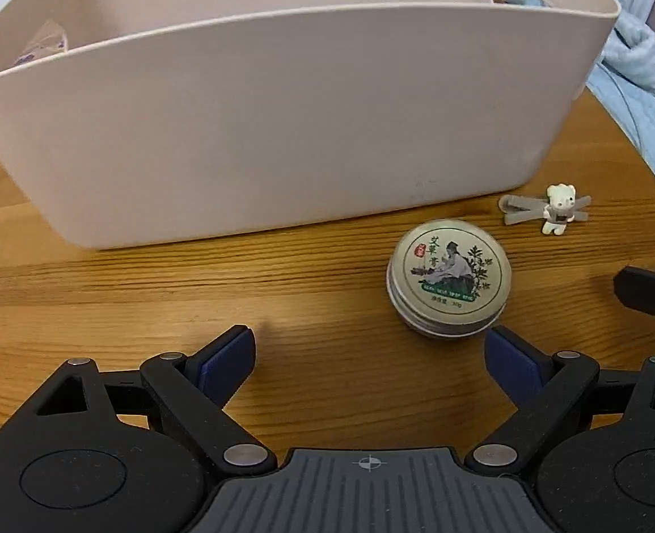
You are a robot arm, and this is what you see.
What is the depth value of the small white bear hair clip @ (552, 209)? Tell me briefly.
Along the camera's viewing axis, the small white bear hair clip @ (552, 209) is 194 millimeters out.
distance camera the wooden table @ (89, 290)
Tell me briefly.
From where the picture was taken, the wooden table @ (89, 290) is about 193 millimeters away.
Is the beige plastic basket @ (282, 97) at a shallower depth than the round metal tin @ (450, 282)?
Yes.
